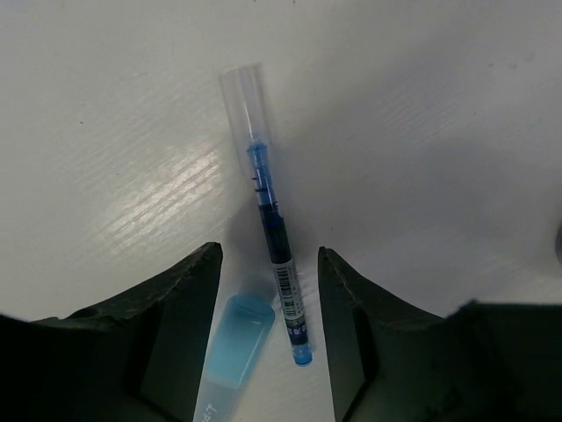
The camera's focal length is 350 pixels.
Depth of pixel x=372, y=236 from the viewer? 16.0 centimeters.
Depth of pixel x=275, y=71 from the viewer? 14.2 centimeters.
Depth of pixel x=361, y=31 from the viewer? 13.7 centimeters.
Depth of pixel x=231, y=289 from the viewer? 17.0 centimeters.
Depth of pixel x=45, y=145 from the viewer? 15.4 centimeters.
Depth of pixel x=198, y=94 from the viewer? 14.6 centimeters.
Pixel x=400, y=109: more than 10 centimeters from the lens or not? Yep.
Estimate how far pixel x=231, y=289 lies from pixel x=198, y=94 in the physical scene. 9.2 centimeters.
